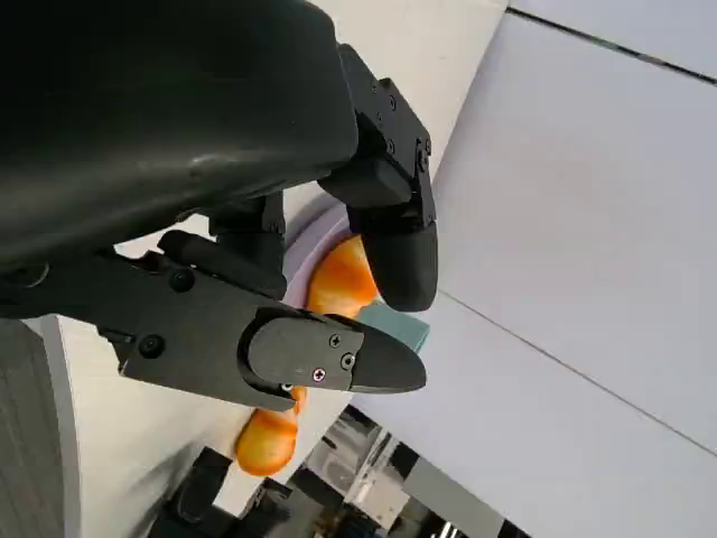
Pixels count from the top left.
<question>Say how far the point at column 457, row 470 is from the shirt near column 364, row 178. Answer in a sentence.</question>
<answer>I can't find the shirt in this picture.</answer>
<question>Point to the plated bread, then give the depth in cm.</question>
<answer>column 336, row 279, 38.5 cm</answer>
